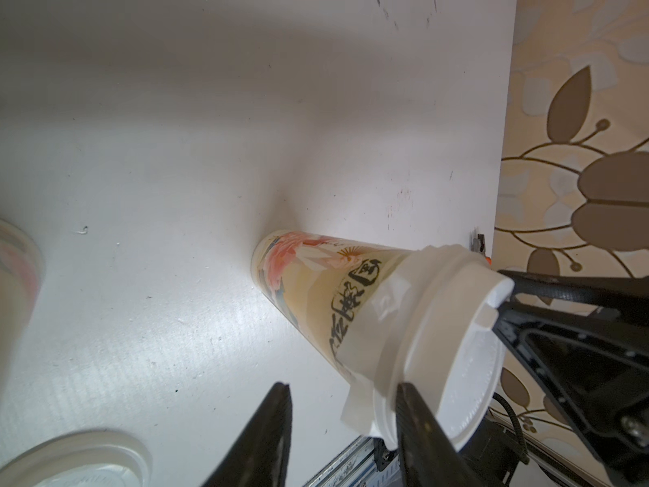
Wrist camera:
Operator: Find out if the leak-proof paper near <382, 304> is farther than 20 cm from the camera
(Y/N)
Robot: N
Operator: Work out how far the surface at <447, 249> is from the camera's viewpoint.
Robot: 11.4 cm
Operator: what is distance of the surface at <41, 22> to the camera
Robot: 15.0 cm
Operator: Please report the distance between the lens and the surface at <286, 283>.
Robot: 17.5 cm
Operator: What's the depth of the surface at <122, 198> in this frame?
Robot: 18.2 cm
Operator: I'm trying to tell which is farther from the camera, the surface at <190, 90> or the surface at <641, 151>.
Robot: the surface at <641, 151>
